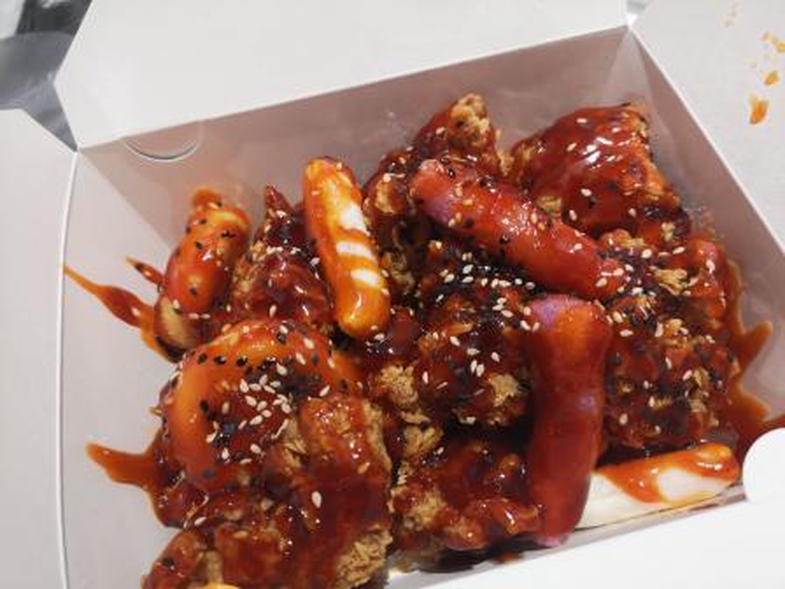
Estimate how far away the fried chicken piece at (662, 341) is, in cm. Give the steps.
Endpoints: (623, 231), (629, 452)
Actual size ≈ 7.2 cm
Size in pixels = sqrt((629 - 623)^2 + (452 - 231)^2) = 221 px
Focal length ≈ 610 px
Distance from the camera = focal length * actual size / size in pixels = 610 * 7.2 / 221 = 19.9 cm
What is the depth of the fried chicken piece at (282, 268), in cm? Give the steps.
Endpoints: (272, 186), (272, 317)
Actual size ≈ 4.8 cm
Size in pixels = 317 - 186 = 131 px
Distance from the camera = focal length * actual size / size in pixels = 610 * 4.8 / 131 = 22.4 cm
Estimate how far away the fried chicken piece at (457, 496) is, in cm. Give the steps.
Endpoints: (394, 508), (536, 508)
Actual size ≈ 4.2 cm
Size in pixels = 536 - 394 = 142 px
Distance from the camera = focal length * actual size / size in pixels = 610 * 4.2 / 142 = 18.0 cm
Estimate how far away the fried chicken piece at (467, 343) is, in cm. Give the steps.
Endpoints: (471, 249), (459, 422)
Actual size ≈ 5.7 cm
Size in pixels = sqrt((471 - 459)^2 + (422 - 249)^2) = 173 px
Distance from the camera = focal length * actual size / size in pixels = 610 * 5.7 / 173 = 20.1 cm
